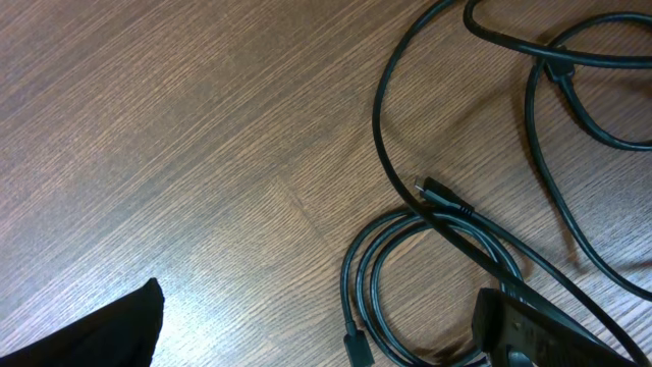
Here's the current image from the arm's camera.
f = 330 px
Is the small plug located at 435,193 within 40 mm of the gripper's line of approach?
nope
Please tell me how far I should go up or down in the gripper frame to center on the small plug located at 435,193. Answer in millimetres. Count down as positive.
30
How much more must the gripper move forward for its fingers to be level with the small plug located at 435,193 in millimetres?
132
